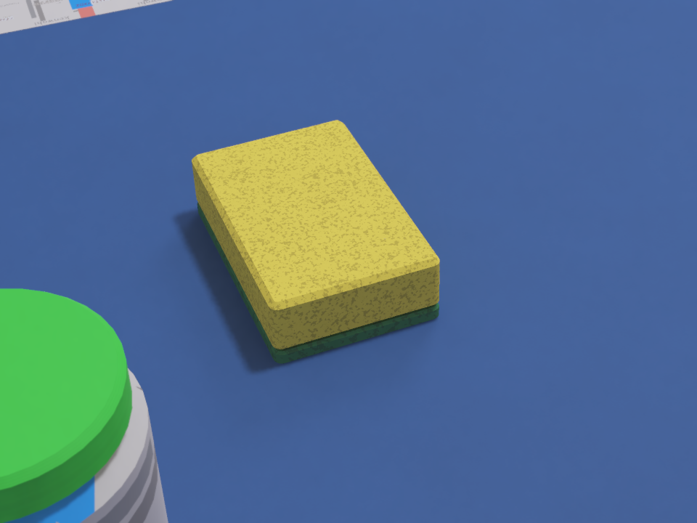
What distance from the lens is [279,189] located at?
1.709ft

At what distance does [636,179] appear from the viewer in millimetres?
566

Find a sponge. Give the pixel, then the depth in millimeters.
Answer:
(315, 240), 497 millimeters

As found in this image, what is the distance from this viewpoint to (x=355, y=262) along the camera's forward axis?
1.598 feet

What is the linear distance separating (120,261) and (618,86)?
0.780 ft

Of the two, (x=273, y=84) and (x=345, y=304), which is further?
(x=273, y=84)

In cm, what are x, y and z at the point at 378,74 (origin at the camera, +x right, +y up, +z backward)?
(1.4, 8.5, -63.3)

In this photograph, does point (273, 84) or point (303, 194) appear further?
point (273, 84)

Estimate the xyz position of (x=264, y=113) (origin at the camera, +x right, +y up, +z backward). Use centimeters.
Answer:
(-3.7, 6.5, -61.1)

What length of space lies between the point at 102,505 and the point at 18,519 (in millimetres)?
20

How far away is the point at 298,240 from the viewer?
1.633ft

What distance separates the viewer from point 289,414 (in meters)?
0.471

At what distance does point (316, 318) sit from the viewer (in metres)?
0.481

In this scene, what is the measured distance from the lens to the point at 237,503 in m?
0.442

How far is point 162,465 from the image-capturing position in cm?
45.5

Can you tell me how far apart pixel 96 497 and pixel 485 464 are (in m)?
0.158

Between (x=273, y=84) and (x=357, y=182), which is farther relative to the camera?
(x=273, y=84)

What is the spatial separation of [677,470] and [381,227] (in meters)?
0.135
